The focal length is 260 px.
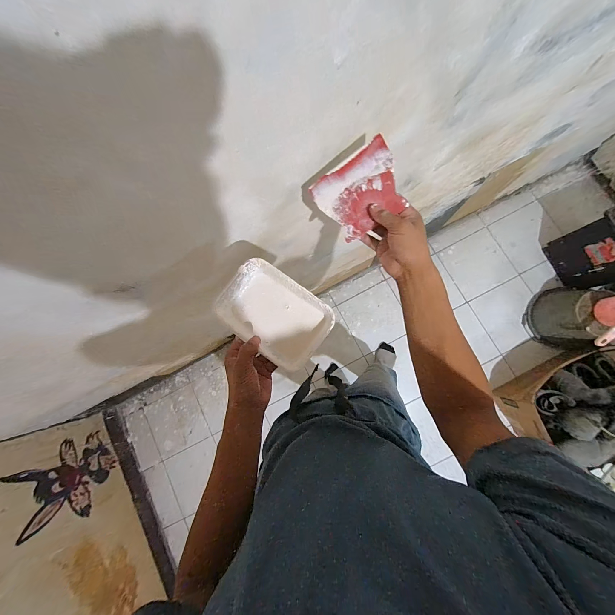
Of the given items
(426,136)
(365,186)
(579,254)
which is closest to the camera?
(365,186)

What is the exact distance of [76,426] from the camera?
1136mm

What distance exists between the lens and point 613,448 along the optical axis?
91.0 cm

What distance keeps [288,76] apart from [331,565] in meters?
0.541

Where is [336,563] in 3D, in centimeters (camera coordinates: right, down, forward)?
(3.3, 29.7, 30.2)

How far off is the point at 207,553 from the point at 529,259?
65.82 inches

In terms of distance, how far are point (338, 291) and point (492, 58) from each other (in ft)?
3.405

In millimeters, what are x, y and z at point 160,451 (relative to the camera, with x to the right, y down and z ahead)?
(-735, 718, 1304)

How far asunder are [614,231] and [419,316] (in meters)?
1.203

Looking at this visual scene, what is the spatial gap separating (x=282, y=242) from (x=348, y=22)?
0.394 metres

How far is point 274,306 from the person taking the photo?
1.420 feet

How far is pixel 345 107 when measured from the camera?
0.338 metres

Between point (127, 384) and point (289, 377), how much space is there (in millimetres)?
697

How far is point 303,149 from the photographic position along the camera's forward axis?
0.372 metres

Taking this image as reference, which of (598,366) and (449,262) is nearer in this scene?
(598,366)

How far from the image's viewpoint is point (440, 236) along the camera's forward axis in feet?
4.390

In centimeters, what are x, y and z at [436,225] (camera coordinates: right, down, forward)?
(64.5, -41.3, 130.7)

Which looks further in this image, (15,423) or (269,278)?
(15,423)

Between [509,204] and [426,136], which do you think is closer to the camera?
[426,136]

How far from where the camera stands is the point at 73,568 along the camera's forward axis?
0.895 meters

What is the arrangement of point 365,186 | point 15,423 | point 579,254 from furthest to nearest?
point 579,254
point 15,423
point 365,186

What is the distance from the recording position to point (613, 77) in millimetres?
630

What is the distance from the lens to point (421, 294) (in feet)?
1.235
